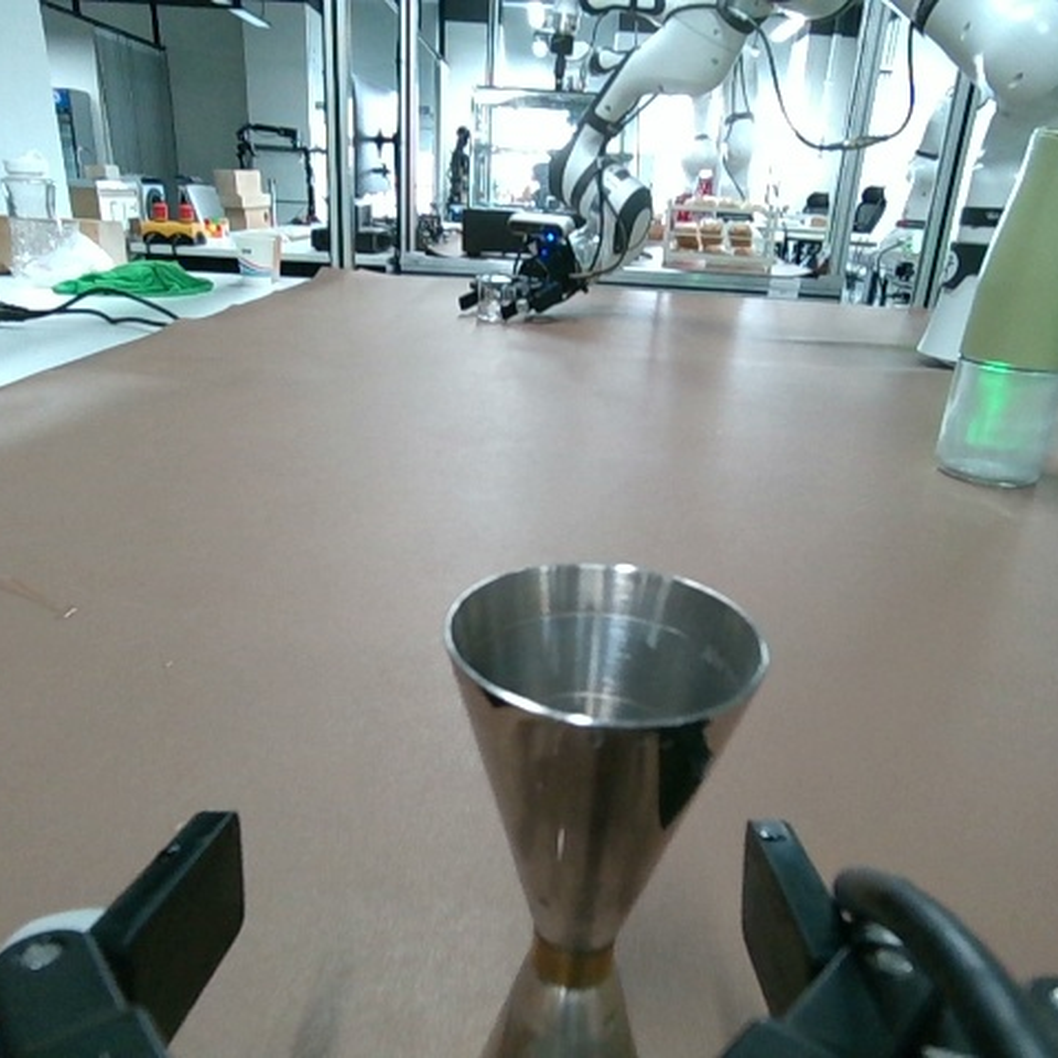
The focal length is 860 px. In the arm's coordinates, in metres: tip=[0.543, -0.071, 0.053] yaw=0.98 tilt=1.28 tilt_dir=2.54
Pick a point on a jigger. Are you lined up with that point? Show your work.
Jigger: at (607, 677)
Going straight down, the gripper lands at: (493, 861)
Offset right in the image ≈ 0.020 m
Offset up in the image ≈ -0.002 m
Image right, in the arm's axes = (cos(yaw), sin(yaw)) = (cos(0.98), sin(0.98)) = (0.557, 0.830)
Image up, in the arm's axes = (-sin(yaw), cos(yaw)) = (-0.830, 0.557)
Move = offset right × image right + offset up × image up = 0.020 × (0.557, 0.830) + (-0.002) × (-0.830, 0.557) = (0.013, 0.015) m
Target = tip + move = (0.543, -0.071) + (0.013, 0.015) = (0.556, -0.056) m
Length of the move = √(0.013² + 0.015²) = 0.01985 m
Lined up (within 0.02 m)? 0.01985 < 0.02, so yes
